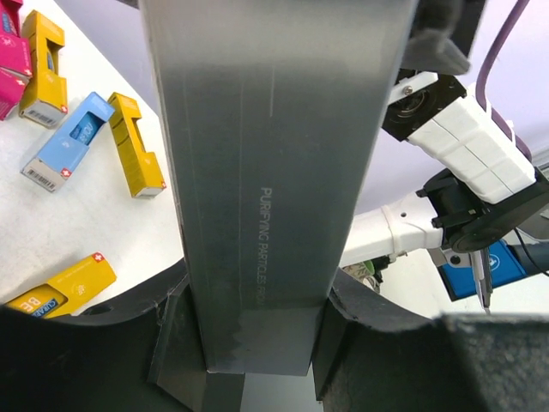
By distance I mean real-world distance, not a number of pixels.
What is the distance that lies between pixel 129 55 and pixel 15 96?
310 millimetres

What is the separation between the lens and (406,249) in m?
0.420

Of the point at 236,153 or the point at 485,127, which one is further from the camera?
the point at 485,127

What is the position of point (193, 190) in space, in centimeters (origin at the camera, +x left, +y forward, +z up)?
(1.7, 7.2, 0.4)

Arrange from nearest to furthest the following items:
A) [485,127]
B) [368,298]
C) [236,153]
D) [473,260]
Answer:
1. [236,153]
2. [368,298]
3. [485,127]
4. [473,260]

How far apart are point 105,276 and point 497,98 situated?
74.1cm

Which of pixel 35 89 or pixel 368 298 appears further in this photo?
pixel 35 89

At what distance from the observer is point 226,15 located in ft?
0.165

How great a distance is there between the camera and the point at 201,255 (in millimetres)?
86

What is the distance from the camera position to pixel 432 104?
0.241m

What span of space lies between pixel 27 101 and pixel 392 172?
0.664 metres

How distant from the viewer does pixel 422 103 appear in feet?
0.775

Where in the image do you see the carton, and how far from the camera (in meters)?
(266,172), 0.069 meters

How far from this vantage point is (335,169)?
6.8 cm

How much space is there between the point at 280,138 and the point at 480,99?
0.286m

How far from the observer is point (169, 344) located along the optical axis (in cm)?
8.6

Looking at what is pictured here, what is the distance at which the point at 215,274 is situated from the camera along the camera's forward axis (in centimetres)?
9.1

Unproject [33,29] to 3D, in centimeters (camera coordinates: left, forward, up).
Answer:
(30.0, 41.8, 22.6)
